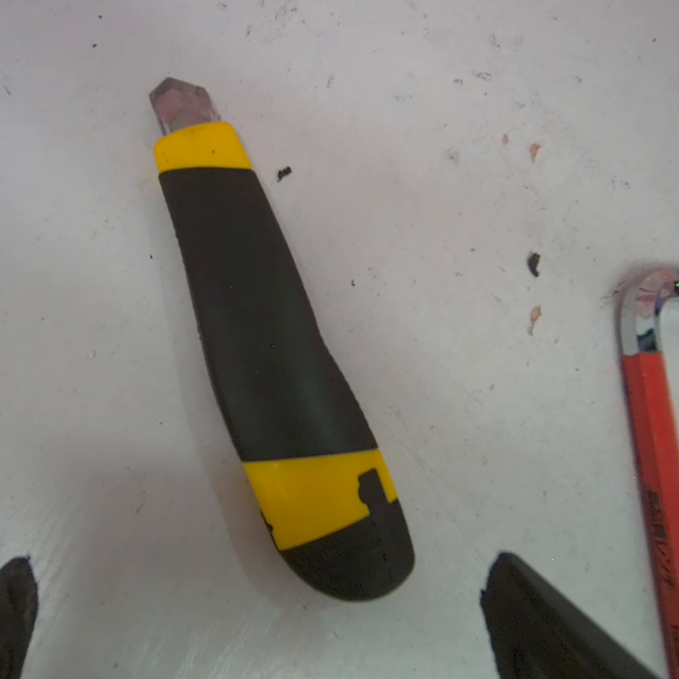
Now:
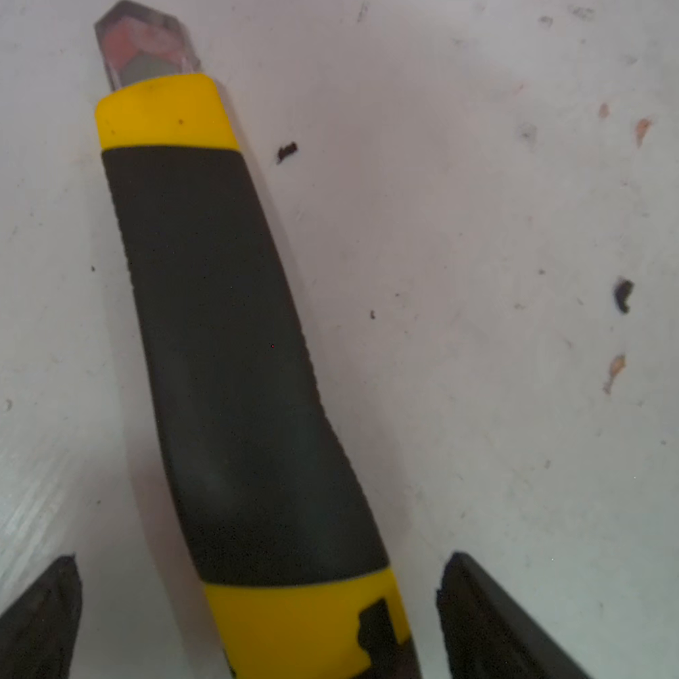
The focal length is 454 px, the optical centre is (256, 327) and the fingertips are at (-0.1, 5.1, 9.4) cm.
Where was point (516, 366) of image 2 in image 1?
[461, 316]
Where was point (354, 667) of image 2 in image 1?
[357, 515]
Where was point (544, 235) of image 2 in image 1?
[472, 224]
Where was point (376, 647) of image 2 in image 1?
[372, 502]
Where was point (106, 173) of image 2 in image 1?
[162, 188]
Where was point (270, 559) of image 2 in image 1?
[291, 440]
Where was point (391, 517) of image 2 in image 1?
[378, 427]
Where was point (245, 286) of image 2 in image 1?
[263, 256]
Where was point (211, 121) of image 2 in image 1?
[233, 151]
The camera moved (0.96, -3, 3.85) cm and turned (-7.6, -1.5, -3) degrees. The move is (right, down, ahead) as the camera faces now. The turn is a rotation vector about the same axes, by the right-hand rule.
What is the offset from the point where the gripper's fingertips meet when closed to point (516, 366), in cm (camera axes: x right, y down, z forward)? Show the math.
Same point in image 1: (461, 316)
Lens distortion: small
Corrected for the turn = (461, 316) rotated by (7.6, 1.5, 3) degrees = (480, 266)
Shift in y = 266 - 366 = -100 px
Pixels from centre = 266 - 327 = -61 px
Depth = (focal length · move down - pixels from centre · move ahead) / shift = (454 · (-3) - (-61) · 3.85) / (-100) = (-1362 - (-234.85)) / (-100) = -1127.15 / (-100) = 11.3 cm
Right of the camera = (x - centre x) · depth / focal length = (516 - 256) · 11.3 / 454 = 6.5 cm
Down from the camera = (y - centre y) · depth / focal length = (366 - 327) · 11.3 / 454 = 1.0 cm
From the fingertips = (right, down, depth) - fingertips = (6.5, 1.0, 11.3) - (-0.1, 5.1, 9.4) = (6.6, -4.1, 1.9) cm
If I closed now, would that point be between the fingertips? no
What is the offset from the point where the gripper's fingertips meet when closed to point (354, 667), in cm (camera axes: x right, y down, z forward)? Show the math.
Same point in image 1: (357, 515)
Lens distortion: small
Corrected for the turn = (357, 515) rotated by (7.6, 1.5, 3) degrees = (357, 454)
Shift in y = 454 - 667 = -213 px
Pixels from centre = 454 - 327 = 127 px
Depth = (focal length · move down - pixels from centre · move ahead) / shift = (454 · (-3) - 127 · 3.85) / (-213) = (-1362 - 488.95) / (-213) = -1850.95 / (-213) = 8.7 cm
Right of the camera ≈ 1.9 cm
Down from the camera ≈ 6.1 cm
From the fingertips = (right, down, depth) - fingertips = (1.9, 6.1, 8.7) - (-0.1, 5.1, 9.4) = (2.0, 1.0, -0.7) cm
If I closed now, would that point be between the fingertips? yes
